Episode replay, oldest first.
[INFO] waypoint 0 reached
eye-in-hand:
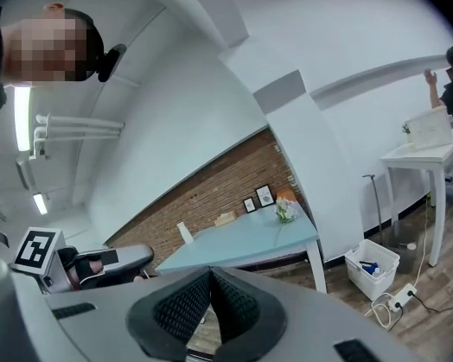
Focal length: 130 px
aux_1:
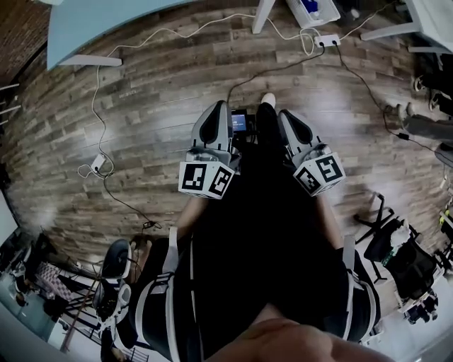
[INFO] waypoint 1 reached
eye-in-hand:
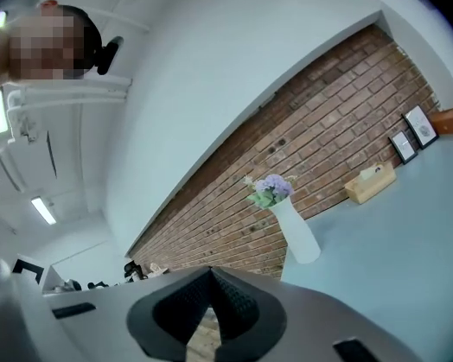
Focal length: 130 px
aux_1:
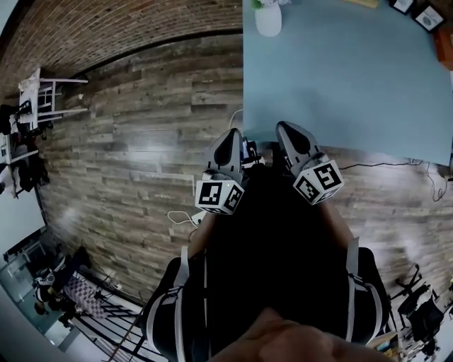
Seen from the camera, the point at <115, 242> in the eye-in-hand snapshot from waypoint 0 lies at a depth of 2.70 m.
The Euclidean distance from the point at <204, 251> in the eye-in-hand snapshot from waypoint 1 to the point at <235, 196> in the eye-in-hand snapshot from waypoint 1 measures 0.68 m.
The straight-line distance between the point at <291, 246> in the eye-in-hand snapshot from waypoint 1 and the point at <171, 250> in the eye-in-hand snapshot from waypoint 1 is 1.56 m.
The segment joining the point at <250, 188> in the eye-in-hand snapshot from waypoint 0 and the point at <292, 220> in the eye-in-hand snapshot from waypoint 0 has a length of 0.69 m.
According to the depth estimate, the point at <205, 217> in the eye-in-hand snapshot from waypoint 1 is 1.06 m from the camera.
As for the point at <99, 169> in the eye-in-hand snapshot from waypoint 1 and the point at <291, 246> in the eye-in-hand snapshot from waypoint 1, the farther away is the point at <99, 169> in the eye-in-hand snapshot from waypoint 1.
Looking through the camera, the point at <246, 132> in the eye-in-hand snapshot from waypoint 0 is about 1.20 m away.
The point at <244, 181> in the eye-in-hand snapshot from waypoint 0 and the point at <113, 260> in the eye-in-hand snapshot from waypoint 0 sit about 1.33 m from each other.
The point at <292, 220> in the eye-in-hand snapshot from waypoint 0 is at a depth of 0.71 m.
